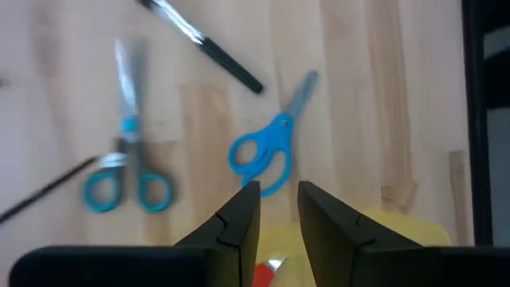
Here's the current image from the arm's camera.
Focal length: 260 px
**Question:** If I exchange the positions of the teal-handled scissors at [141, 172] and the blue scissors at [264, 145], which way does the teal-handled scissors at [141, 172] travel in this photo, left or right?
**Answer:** right

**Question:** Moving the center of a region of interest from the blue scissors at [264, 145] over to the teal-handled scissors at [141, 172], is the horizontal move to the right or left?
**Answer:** left

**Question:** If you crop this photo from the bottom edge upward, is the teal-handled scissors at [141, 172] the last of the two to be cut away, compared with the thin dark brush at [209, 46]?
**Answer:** no

